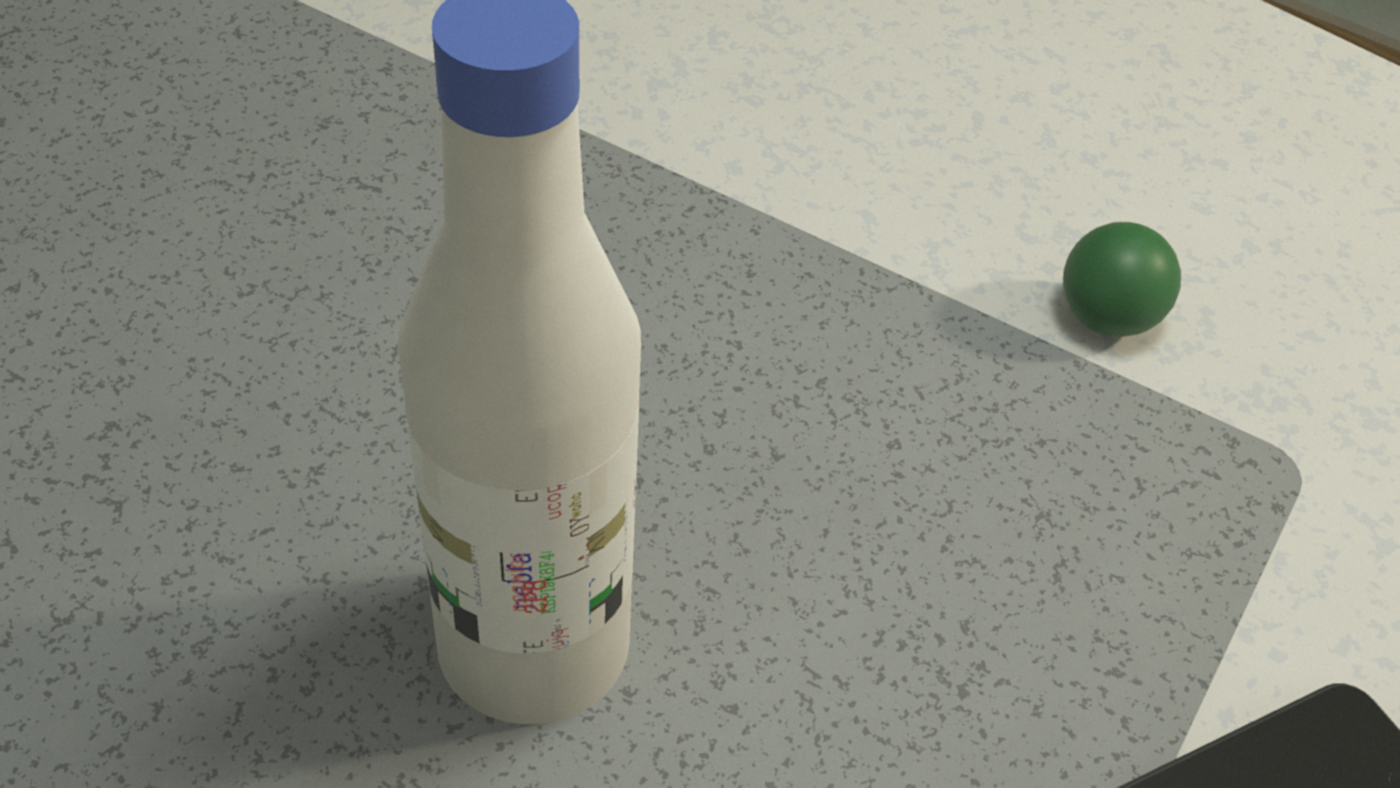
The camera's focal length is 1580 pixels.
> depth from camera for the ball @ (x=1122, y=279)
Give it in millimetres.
568
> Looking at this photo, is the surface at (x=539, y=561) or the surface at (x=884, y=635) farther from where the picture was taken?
surface at (x=884, y=635)
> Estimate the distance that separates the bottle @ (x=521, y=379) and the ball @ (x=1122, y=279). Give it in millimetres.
282
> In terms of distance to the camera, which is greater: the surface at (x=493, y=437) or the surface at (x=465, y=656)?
surface at (x=465, y=656)
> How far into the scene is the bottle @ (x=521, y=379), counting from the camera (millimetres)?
366
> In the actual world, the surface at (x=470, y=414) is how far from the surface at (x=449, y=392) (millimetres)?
7
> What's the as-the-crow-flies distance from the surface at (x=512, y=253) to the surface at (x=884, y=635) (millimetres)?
214
